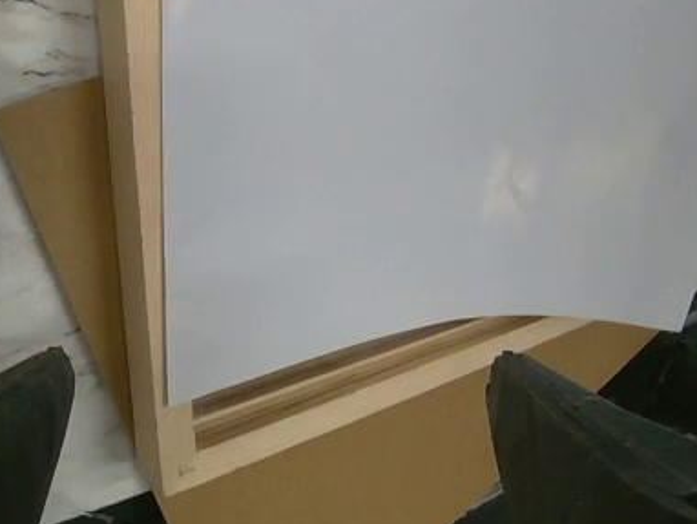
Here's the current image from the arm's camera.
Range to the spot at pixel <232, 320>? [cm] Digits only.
27.9
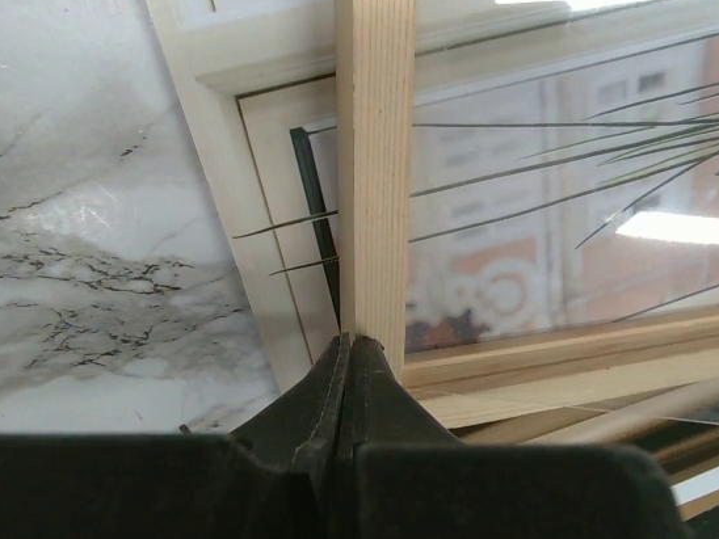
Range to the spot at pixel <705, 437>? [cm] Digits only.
24.4
